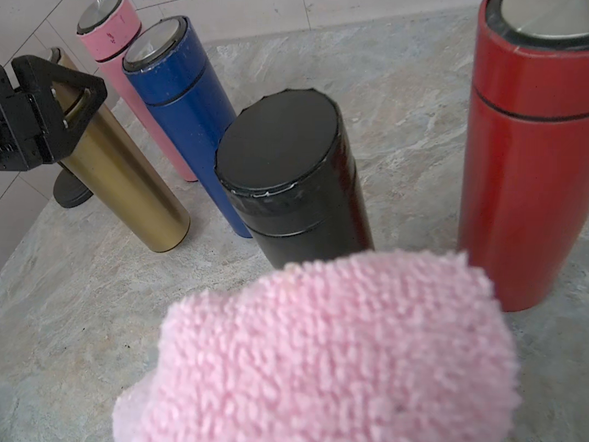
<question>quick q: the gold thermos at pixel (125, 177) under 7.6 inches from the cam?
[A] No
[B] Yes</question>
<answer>A</answer>
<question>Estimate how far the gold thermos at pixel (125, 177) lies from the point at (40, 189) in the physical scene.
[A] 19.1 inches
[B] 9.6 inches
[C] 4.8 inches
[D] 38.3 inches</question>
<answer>A</answer>
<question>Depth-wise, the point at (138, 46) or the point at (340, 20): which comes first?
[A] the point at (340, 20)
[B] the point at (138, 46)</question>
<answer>B</answer>
